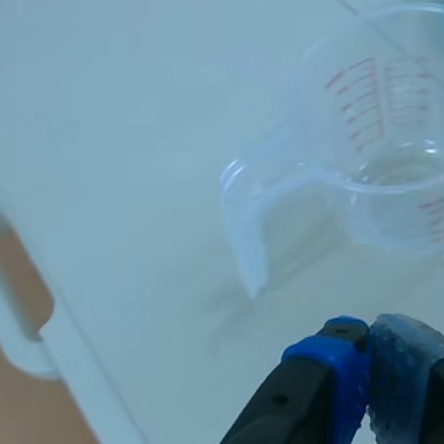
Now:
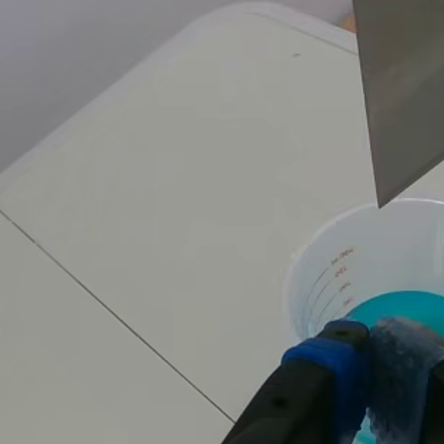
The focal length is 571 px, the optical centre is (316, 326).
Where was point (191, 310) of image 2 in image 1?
out of view
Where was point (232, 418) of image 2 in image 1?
[357, 29]
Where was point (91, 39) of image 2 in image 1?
out of view
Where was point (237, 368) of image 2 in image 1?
out of view
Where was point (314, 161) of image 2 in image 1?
out of view
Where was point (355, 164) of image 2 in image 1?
out of view
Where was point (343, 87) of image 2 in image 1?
out of view
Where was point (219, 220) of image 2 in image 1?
out of view
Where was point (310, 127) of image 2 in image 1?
out of view
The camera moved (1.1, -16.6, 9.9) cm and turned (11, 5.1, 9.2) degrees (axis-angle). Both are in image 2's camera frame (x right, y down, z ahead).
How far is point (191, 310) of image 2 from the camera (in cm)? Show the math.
Same point in image 1: out of view, so can't triangulate
Depth: about 33.4 cm
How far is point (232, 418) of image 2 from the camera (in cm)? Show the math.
Same point in image 1: (357, 29)
Lens distortion: small
Without the rotation = (357, 29) rotated by (-11, -5.1, -9.2) degrees = (269, 158)
Disparity in y = 158 - 418 = -260 px
Pixels from centre = 158 - 326 = -168 px
Depth = (focal length * move down - pixels from centre * move ahead) / disparity = (571 * (-16.6) - (-168) * 9.9) / (-260) = (-9478.6 - (-1663.2)) / (-260) = -7815.4 / (-260) = 30.1 cm
